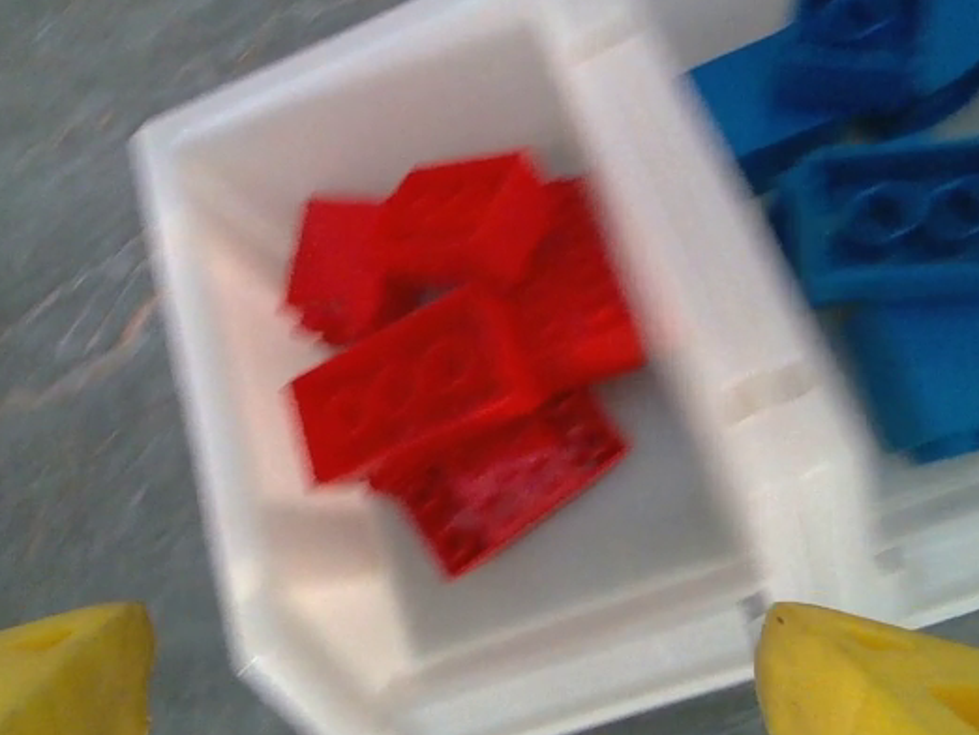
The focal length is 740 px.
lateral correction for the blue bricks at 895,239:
Right.
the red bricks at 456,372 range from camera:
183 millimetres.
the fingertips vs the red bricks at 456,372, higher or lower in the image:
Lower.
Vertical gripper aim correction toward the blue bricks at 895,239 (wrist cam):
Up.
